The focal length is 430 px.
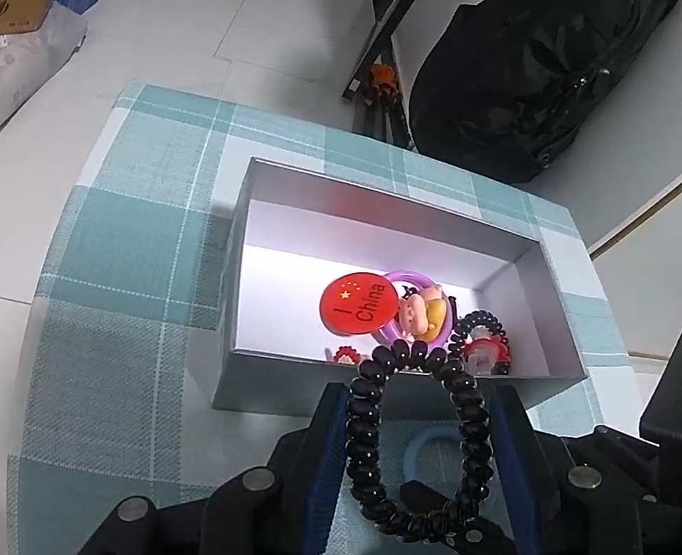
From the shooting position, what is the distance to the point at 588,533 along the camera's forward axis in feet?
0.18

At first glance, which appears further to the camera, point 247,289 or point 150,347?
point 247,289

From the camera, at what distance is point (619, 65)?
1.291ft

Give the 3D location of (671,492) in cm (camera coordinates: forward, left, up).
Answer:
(8.2, -8.9, -6.1)

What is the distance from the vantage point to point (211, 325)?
0.672 feet

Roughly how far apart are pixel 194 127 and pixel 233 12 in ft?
4.05

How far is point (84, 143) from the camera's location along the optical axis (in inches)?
28.73

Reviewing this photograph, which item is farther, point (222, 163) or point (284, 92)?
point (284, 92)

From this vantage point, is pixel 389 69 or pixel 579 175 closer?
pixel 579 175

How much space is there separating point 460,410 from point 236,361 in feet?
0.25

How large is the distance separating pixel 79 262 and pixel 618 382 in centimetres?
39.5

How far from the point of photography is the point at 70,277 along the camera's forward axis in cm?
18.3

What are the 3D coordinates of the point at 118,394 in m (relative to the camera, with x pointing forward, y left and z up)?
(0.167, 0.101, -0.049)

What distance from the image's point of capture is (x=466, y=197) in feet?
1.16

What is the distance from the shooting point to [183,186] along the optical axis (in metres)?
0.24

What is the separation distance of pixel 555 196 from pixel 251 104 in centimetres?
74.5

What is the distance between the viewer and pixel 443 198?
1.116 feet

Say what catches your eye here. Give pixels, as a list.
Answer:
- black coiled hair tie [412,438]
